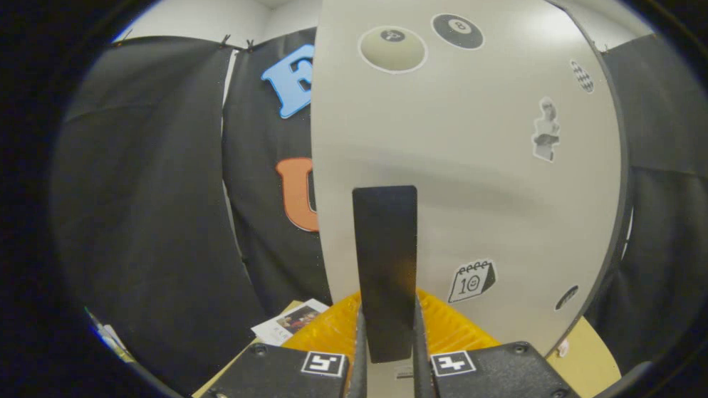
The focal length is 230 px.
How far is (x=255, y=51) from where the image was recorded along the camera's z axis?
0.880m

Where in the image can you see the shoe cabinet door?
(479, 156)

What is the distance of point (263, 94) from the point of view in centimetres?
86.4

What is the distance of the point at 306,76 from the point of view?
31.69 inches

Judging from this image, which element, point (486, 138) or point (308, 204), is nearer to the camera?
point (486, 138)

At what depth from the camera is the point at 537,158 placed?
0.516 feet

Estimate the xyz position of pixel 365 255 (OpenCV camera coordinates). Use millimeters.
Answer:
(6, 34, 119)

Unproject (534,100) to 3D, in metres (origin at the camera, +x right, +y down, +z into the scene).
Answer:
(0.159, -0.109, 0.147)

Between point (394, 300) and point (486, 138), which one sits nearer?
point (394, 300)

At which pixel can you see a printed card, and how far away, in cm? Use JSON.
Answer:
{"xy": [290, 322], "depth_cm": 56.1}

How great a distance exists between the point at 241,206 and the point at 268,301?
0.511 metres

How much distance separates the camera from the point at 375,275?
11.9cm

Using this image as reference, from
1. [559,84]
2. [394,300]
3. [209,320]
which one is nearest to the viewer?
[394,300]

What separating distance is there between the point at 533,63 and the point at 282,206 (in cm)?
85.2

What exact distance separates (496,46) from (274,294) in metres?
1.125

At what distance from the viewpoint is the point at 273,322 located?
559 mm

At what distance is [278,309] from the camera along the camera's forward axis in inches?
36.49

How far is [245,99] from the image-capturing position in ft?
2.883

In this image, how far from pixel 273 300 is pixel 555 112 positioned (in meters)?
1.153
